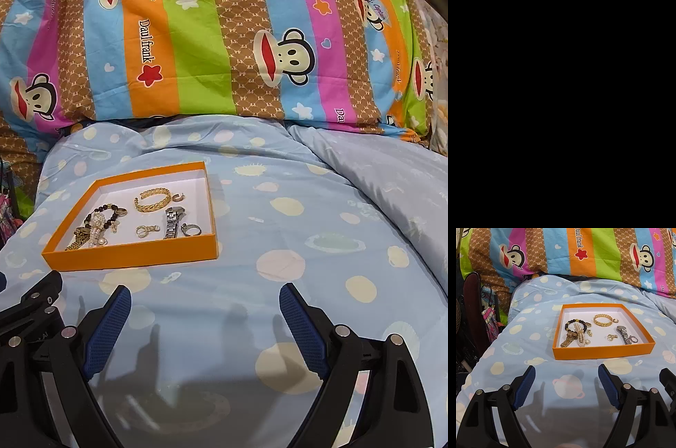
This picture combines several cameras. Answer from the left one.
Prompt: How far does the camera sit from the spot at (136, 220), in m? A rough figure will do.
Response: 0.28 m

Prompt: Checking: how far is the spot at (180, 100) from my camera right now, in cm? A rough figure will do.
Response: 49 cm

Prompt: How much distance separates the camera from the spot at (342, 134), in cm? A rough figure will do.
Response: 54 cm

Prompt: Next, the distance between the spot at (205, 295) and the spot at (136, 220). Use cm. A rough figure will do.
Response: 16 cm

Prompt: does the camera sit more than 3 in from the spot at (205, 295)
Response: yes

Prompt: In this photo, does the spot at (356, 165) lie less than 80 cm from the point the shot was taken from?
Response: yes

